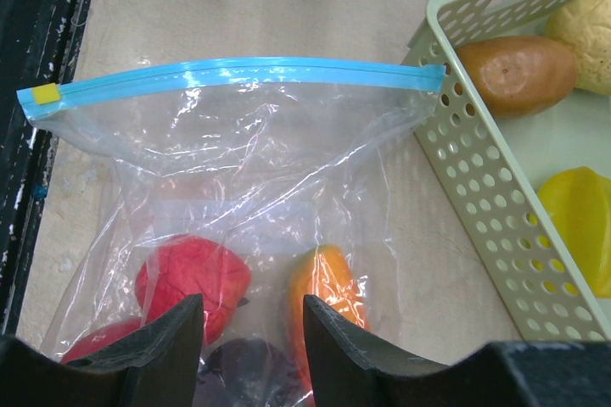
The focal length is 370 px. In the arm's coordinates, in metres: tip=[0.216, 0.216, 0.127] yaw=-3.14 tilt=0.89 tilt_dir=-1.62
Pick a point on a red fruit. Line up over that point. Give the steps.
Red fruit: pixel (195, 267)
Where the gripper would land: (244, 288)
Error right in the image ≈ -0.028 m
Error up in the image ≈ 0.013 m
Image right, in the arm's axes = (cos(yaw), sin(yaw)) = (cos(-3.14), sin(-3.14)) = (-1.000, -0.002)
Image up, in the arm's axes = (-sin(yaw), cos(yaw)) = (0.002, -1.000)
Move = error right · image right + error up · image up = -0.028 · (-1.000, -0.002) + 0.013 · (0.002, -1.000) = (0.028, -0.013) m
New position = tip + move = (0.216, 0.216) + (0.028, -0.013) = (0.244, 0.203) m
Length of the move = √(0.028² + (-0.013)²) = 0.031 m
Already lined up (within 0.02 m)? 0.031 ≥ 0.02, so no
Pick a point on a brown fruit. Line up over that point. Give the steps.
Brown fruit: pixel (520, 67)
Where the gripper would land: (244, 288)
Error right in the image ≈ 0.187 m
Error up in the image ≈ 0.146 m
Image right, in the arm's axes = (cos(yaw), sin(yaw)) = (cos(-3.14), sin(-3.14)) = (-1.000, -0.002)
Image up, in the arm's axes = (-sin(yaw), cos(yaw)) = (0.002, -1.000)
Move = error right · image right + error up · image up = 0.187 · (-1.000, -0.002) + 0.146 · (0.002, -1.000) = (-0.187, -0.146) m
New position = tip + move = (0.216, 0.216) + (-0.187, -0.146) = (0.029, 0.070) m
Length of the move = √((-0.187)² + (-0.146)²) = 0.237 m
Already lined up (within 0.02 m)? 0.237 ≥ 0.02, so no
